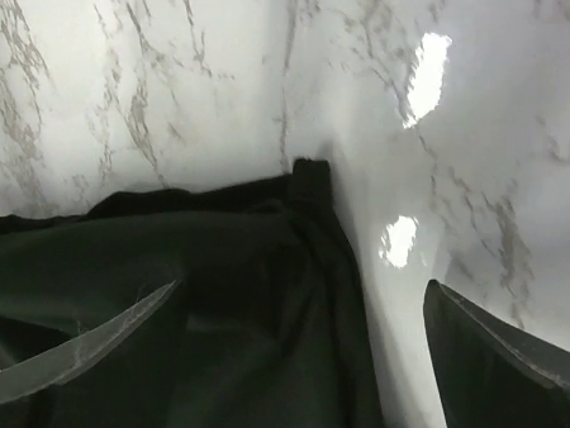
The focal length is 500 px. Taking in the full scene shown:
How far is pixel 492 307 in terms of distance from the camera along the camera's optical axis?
5.73 inches

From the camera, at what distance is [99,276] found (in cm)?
18.8

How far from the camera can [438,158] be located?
138 mm

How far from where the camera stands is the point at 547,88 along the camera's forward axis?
4.55 inches

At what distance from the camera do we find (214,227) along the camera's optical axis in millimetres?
170

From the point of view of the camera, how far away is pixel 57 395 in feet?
0.249

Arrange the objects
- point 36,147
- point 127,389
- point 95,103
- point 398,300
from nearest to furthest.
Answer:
point 127,389 → point 398,300 → point 95,103 → point 36,147

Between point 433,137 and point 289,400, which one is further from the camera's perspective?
point 289,400

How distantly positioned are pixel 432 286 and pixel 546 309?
0.032 meters

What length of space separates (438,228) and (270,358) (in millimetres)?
78

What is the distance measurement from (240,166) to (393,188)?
0.199 feet

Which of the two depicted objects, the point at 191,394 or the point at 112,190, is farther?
the point at 112,190

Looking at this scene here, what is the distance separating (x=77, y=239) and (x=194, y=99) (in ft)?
0.239

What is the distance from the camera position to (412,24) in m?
0.129

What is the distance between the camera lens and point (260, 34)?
0.157 metres

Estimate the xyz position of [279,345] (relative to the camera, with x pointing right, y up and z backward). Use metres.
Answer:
(-0.002, -0.046, -0.174)

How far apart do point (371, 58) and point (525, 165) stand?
0.051 metres

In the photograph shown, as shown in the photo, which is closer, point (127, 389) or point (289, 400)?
point (127, 389)

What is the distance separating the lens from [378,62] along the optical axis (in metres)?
0.138

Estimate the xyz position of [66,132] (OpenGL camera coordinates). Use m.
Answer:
(-0.104, 0.039, -0.241)

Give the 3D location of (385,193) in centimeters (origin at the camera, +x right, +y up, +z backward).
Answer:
(3.1, 0.6, -15.2)

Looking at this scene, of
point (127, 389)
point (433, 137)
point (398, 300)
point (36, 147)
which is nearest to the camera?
point (127, 389)

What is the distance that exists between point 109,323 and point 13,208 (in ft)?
0.758
